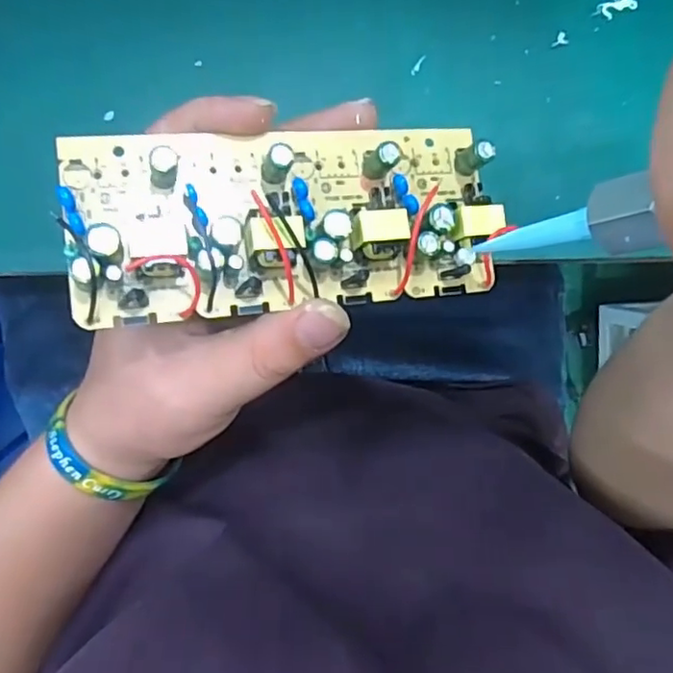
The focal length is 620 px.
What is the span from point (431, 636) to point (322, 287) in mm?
130

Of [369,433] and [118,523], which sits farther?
[369,433]

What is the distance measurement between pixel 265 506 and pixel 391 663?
0.288 ft

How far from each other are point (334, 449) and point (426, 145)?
15.5cm

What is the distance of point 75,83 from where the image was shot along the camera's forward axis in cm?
33.0

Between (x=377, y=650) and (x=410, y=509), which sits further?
(x=410, y=509)

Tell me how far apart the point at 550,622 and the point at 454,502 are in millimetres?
62

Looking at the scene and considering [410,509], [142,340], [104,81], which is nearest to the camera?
[142,340]

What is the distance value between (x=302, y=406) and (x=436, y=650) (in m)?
0.150

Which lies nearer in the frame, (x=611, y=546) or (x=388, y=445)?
(x=611, y=546)

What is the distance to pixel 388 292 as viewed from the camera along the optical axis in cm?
20.6

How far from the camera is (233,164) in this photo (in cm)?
19.5

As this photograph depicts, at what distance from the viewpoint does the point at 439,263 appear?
8.37 inches

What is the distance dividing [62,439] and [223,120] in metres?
0.136

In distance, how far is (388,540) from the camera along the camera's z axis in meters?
0.257

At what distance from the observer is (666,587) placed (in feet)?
0.769

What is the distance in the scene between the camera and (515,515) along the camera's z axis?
0.269 metres

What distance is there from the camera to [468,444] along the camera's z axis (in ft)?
1.012

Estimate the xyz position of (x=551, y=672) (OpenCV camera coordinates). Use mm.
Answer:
(72, 112, 212)

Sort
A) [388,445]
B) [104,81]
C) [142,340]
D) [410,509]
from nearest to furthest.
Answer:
[142,340] < [410,509] < [388,445] < [104,81]

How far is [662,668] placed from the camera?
0.687 feet

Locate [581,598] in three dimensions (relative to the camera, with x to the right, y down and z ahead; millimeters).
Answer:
(91, 97, 235)

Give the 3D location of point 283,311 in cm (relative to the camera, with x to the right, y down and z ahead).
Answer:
(-1.7, -0.8, 19.3)
